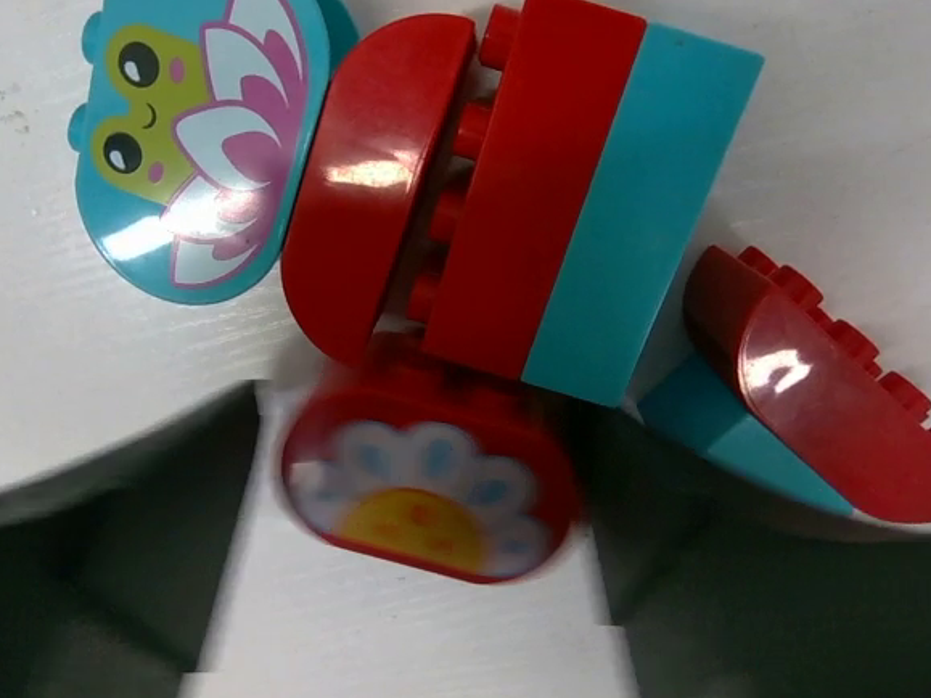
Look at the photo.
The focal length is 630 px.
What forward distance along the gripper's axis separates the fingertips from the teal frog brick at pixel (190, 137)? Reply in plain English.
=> The approach-axis offset between the TCP and the teal frog brick at pixel (190, 137) is 0.4 inches.
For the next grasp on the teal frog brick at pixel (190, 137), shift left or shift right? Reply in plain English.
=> The teal frog brick at pixel (190, 137) lies to the gripper's left.
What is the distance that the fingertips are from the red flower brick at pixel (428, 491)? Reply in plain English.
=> The gap from the gripper tips to the red flower brick at pixel (428, 491) is around 1.1 inches.
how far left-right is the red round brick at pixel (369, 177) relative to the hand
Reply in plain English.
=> Laterally, the red round brick at pixel (369, 177) lies away from the gripper tips by 0.2 inches left.
